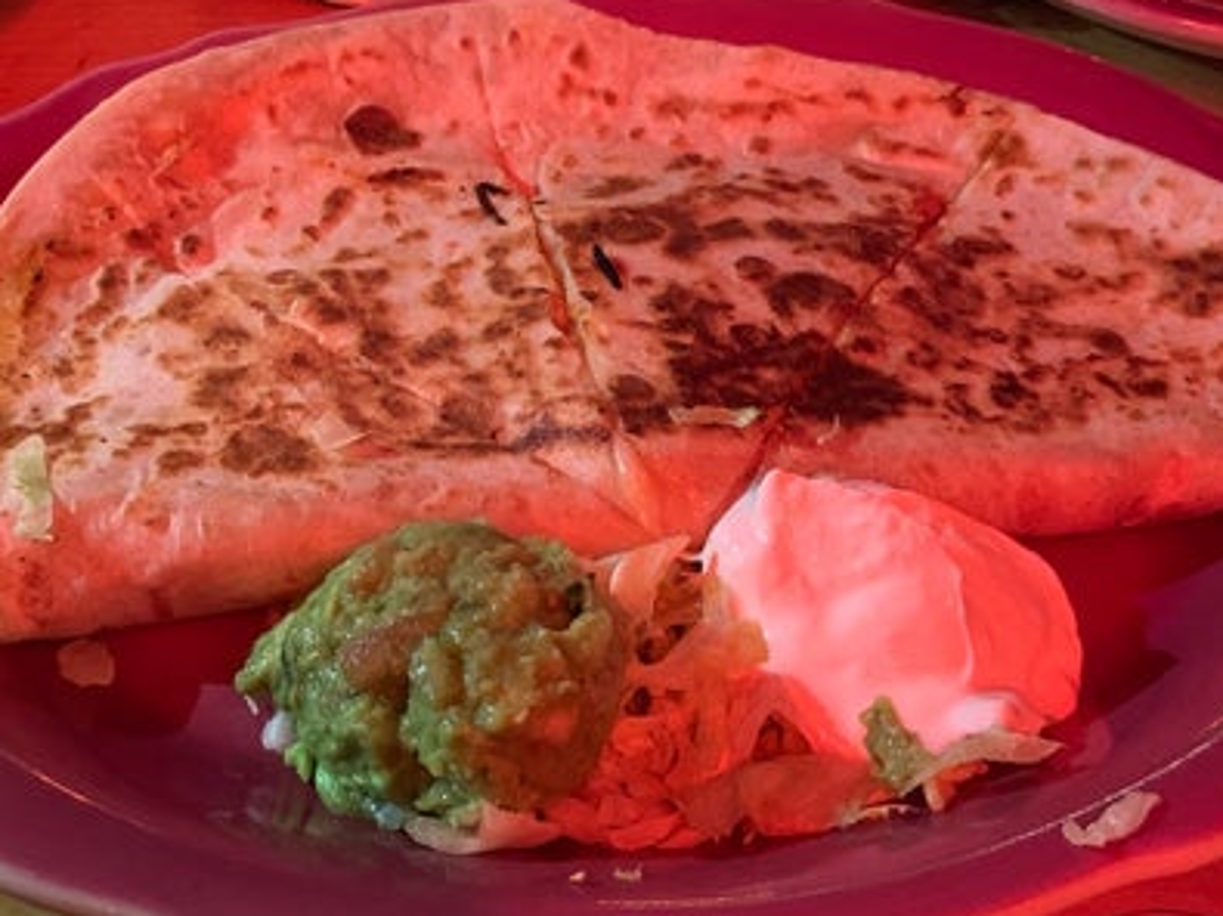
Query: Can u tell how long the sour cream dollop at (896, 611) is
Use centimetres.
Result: approx. 6.7 cm
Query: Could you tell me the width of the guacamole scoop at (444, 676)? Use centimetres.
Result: approx. 6.2 cm
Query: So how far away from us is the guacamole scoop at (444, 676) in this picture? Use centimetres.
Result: approx. 39.2 cm
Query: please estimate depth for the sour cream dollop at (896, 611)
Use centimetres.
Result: approx. 41.3 cm
